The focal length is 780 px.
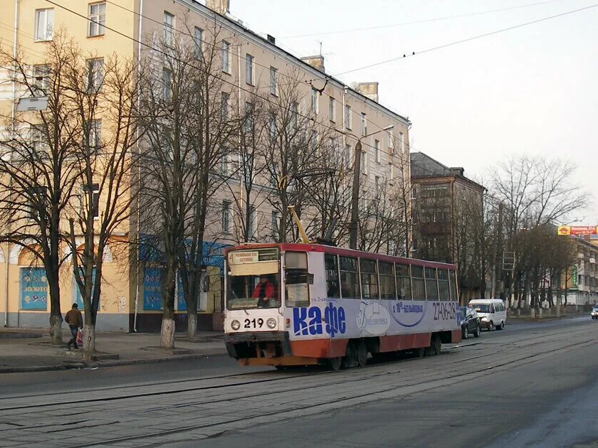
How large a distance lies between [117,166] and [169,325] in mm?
6253

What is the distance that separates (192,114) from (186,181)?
5.18 m

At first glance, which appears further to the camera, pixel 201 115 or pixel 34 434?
pixel 201 115

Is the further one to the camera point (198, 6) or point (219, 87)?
point (198, 6)

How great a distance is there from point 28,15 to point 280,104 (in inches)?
604

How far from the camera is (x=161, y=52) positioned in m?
29.2

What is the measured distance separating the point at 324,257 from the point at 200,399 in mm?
7224

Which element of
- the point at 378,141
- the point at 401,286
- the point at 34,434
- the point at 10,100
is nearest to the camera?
the point at 34,434

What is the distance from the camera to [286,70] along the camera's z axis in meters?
49.8

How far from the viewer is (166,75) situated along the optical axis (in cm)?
3228

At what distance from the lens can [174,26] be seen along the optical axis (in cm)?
3971

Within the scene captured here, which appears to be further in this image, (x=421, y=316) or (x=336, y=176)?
(x=336, y=176)

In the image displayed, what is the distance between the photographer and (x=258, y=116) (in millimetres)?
33537

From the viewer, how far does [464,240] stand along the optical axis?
213 ft

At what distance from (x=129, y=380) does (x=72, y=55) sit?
44.5ft

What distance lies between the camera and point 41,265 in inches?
1461

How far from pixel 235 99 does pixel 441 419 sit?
29.9 metres

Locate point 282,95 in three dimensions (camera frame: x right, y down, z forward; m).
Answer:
(-0.79, -6.03, 36.65)

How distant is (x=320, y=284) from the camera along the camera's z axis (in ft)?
65.0

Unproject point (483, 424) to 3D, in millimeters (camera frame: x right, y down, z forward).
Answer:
(2565, 2793, 10890)

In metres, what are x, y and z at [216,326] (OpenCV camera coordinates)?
(-4.63, 5.75, 43.55)

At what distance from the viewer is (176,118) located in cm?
2780

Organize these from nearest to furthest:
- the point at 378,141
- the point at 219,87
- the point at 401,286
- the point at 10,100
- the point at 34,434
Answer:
the point at 34,434 → the point at 401,286 → the point at 219,87 → the point at 10,100 → the point at 378,141
